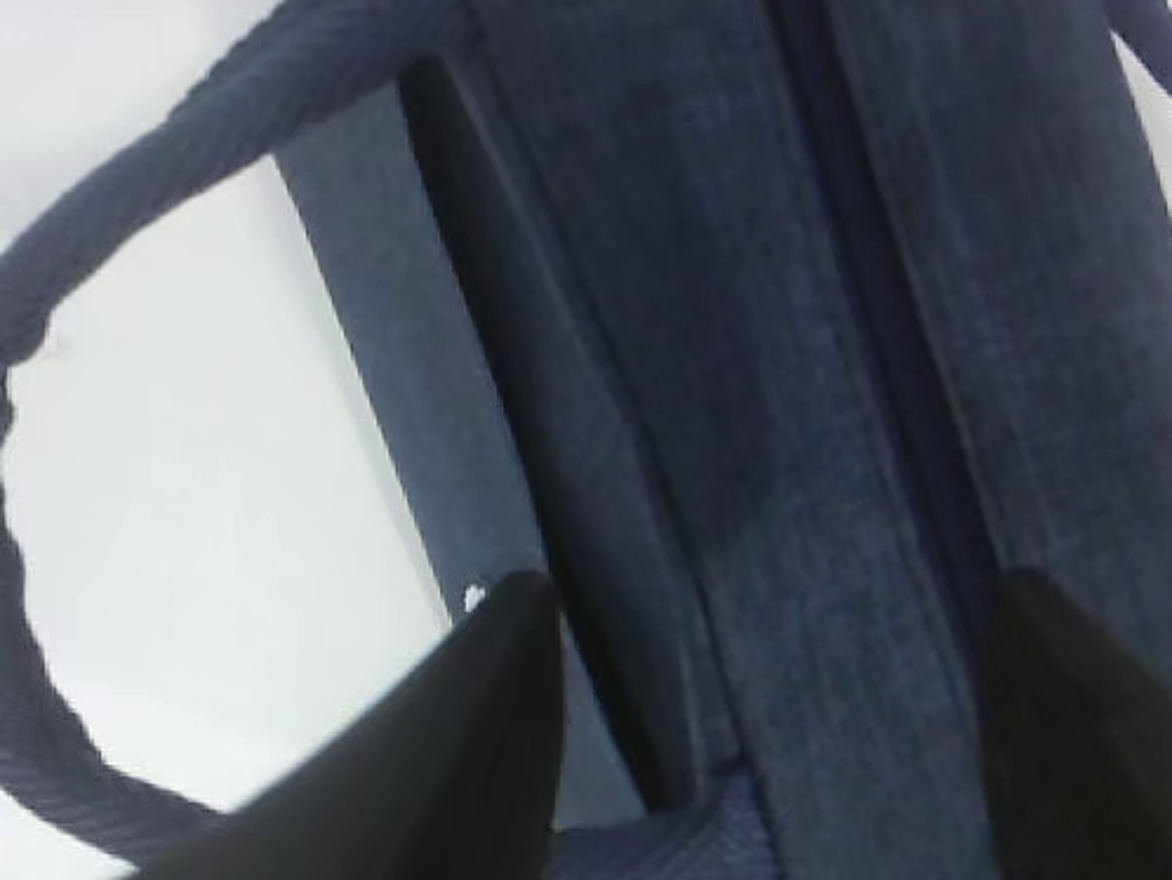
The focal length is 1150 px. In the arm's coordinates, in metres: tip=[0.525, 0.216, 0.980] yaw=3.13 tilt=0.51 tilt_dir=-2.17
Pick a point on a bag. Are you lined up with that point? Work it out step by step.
Bag: at (749, 175)
Where the gripper would land: (725, 649)
Offset right in the image: about 0.002 m
Offset up in the image: about 0.058 m
Image right, in the arm's axes = (cos(yaw), sin(yaw)) = (cos(3.13), sin(3.13)) = (-1.000, 0.012)
Image up, in the arm's axes = (-sin(yaw), cos(yaw)) = (-0.012, -1.000)
Move = offset right * image right + offset up * image up = 0.002 * (-1.000, 0.012) + 0.058 * (-0.012, -1.000) = (-0.003, -0.058) m
Goal = tip + move = (0.525, 0.216) + (-0.003, -0.058) = (0.522, 0.158) m
Length of the move = sqrt((-0.003)^2 + (-0.058)^2) = 0.058 m
Lined up (within 0.02 m)? 0.058 >= 0.02, so no
